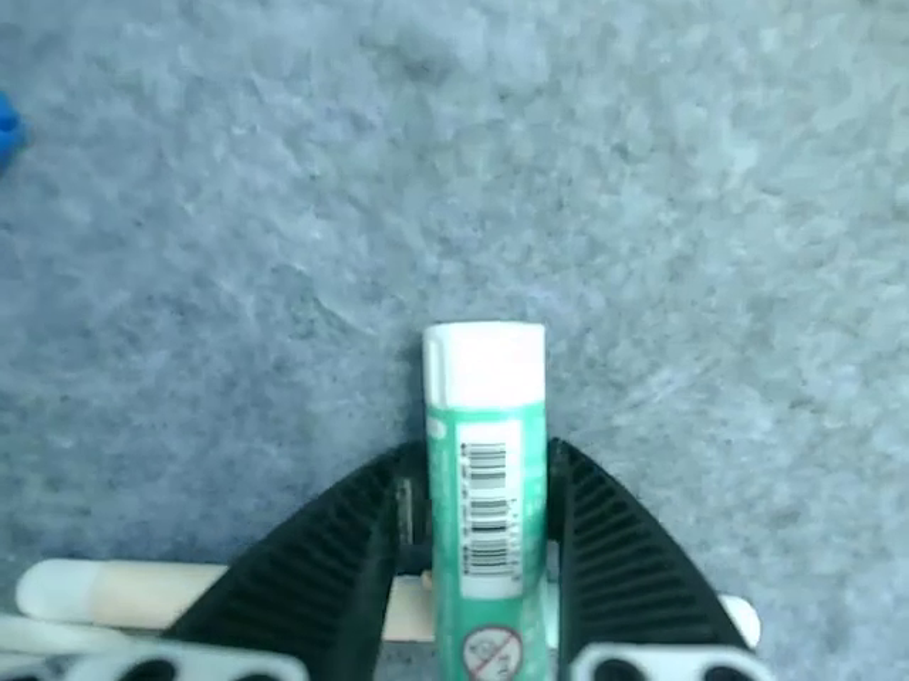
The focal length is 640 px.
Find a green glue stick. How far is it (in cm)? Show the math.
Position in the image: (485, 368)
Edges: (431, 502), (545, 500)
Apparent size = √((545 - 431)² + (502 - 500)²) = 114 px
True size ≈ 1.8 cm
Depth = focal length · true size / apparent size = 640 · 1.8 / 114 = 10.1 cm
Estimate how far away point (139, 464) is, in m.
0.122
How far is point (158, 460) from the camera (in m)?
0.121
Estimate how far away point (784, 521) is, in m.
0.122
